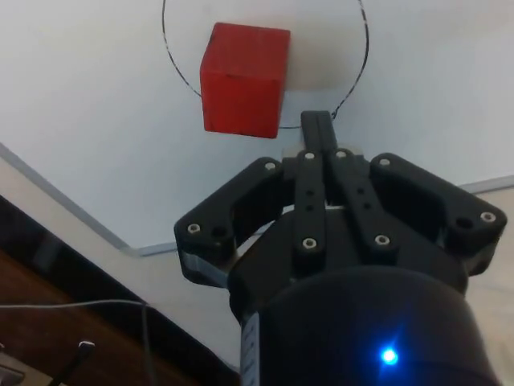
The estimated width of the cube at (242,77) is 49 millimeters.
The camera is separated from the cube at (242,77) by 277 millimeters.
